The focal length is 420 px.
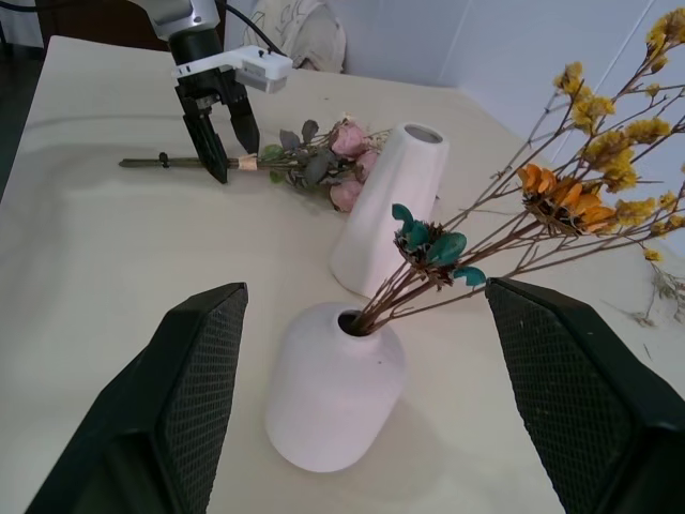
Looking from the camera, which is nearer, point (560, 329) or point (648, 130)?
point (560, 329)

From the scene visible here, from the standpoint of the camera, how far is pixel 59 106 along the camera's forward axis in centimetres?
48.8

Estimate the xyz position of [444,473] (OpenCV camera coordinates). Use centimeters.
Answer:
(7.0, 13.9, 26.6)

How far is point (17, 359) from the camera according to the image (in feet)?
0.854

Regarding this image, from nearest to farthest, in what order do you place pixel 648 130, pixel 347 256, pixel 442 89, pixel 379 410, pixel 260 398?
1. pixel 648 130
2. pixel 379 410
3. pixel 260 398
4. pixel 347 256
5. pixel 442 89

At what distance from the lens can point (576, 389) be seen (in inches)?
2.70

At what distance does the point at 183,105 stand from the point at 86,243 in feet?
0.506

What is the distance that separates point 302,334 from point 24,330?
19.5 centimetres

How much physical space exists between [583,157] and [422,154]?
16.4 centimetres

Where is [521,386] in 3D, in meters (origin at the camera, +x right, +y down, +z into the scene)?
(0.039, 0.027, 0.087)

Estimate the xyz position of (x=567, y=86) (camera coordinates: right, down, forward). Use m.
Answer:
(0.097, -0.071, 0.174)

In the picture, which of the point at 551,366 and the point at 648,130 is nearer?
the point at 551,366

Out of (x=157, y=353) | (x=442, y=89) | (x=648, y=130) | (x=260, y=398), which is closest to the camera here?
(x=157, y=353)

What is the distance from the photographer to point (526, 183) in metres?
0.161

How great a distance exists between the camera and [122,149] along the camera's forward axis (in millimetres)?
454

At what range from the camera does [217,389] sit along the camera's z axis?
0.080m

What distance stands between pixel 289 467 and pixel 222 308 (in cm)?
20.0

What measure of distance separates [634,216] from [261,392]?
22.9cm

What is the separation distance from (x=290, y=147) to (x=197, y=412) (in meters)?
0.399

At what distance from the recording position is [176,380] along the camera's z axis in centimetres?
6.3

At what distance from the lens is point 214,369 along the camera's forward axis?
0.258ft

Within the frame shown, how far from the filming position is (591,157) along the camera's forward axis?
0.145 meters

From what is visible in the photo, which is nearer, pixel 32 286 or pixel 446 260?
pixel 446 260
